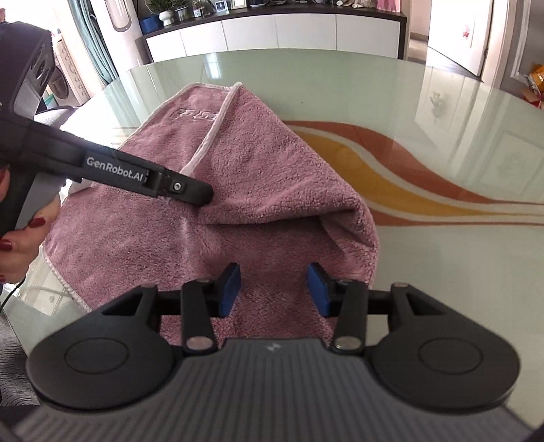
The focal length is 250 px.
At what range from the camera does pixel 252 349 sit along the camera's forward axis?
0.188ft

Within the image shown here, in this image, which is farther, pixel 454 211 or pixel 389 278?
pixel 454 211

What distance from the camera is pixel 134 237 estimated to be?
212mm

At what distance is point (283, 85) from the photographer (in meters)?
0.378

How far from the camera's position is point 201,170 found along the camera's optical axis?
238 millimetres

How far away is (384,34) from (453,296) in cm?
156.7

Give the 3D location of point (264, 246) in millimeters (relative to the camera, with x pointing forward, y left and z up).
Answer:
(175, 6, -24)

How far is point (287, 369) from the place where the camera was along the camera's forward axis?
51 millimetres

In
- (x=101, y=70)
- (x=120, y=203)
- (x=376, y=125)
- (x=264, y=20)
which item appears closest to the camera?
(x=120, y=203)

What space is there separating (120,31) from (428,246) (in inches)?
100.44

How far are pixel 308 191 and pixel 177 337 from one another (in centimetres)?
12.5

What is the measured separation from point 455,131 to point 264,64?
0.377m

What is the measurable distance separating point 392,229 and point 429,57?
250.2 centimetres

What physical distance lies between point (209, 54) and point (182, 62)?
7.6cm

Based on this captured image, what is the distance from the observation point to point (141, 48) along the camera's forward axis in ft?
5.735

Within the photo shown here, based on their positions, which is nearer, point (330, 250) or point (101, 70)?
point (330, 250)

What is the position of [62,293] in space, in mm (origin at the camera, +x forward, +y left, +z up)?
(194, 230, -91)

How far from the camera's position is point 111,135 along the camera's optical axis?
1.233ft

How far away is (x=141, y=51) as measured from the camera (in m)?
1.771

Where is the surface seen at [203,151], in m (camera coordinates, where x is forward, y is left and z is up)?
(0.257, 0.073, 0.063)

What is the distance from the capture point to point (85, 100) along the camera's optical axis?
80.24 inches

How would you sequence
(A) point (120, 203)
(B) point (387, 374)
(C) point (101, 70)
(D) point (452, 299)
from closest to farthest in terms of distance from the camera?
(B) point (387, 374)
(D) point (452, 299)
(A) point (120, 203)
(C) point (101, 70)

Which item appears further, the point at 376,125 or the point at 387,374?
the point at 376,125
